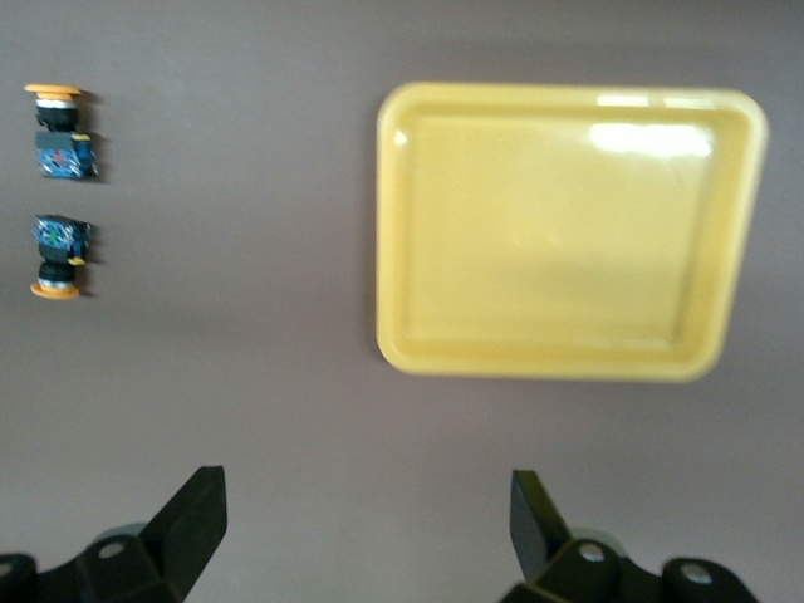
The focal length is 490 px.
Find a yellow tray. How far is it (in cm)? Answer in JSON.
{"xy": [565, 228], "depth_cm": 47.0}
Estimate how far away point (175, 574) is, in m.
0.117
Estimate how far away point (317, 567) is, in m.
0.579
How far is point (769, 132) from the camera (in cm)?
44.2
